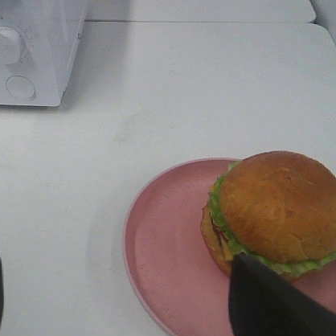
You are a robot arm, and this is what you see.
Weighing the round pink plate at pixel (169, 257) against the tall burger at pixel (278, 212), the one closer to the hand is the tall burger.
